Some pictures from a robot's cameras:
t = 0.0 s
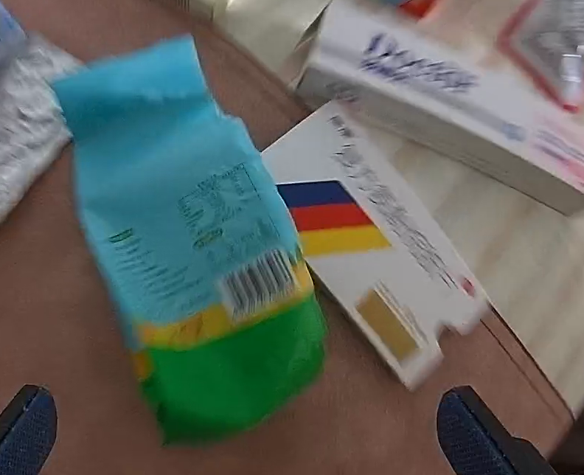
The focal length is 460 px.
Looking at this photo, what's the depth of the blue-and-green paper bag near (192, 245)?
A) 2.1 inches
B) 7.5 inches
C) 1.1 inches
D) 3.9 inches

B

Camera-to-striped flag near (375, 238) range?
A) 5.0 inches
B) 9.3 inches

B

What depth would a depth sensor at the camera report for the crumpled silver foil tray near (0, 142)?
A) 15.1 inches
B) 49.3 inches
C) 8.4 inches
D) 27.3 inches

C

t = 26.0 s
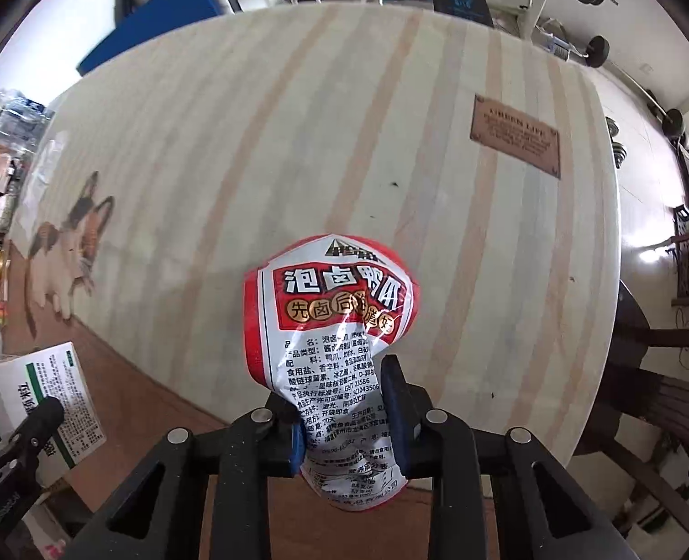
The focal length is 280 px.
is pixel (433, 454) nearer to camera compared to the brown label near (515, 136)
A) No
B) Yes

B

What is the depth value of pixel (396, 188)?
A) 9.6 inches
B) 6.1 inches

B

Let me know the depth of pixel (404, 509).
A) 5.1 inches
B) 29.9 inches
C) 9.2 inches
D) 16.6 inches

A

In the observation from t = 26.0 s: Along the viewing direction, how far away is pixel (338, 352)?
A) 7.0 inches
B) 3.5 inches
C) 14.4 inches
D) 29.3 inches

B

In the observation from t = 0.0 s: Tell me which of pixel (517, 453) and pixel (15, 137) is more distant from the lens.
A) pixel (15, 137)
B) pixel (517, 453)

A

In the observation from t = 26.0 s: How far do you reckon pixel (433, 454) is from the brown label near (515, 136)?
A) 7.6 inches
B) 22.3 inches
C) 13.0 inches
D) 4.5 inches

A

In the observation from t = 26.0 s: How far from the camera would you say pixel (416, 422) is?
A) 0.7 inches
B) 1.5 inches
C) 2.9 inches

C

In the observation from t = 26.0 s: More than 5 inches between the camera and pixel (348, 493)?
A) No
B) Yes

A

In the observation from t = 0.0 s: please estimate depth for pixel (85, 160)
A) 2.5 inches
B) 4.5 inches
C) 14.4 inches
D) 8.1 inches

D

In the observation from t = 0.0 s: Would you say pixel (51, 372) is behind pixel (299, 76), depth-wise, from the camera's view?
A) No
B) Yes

A

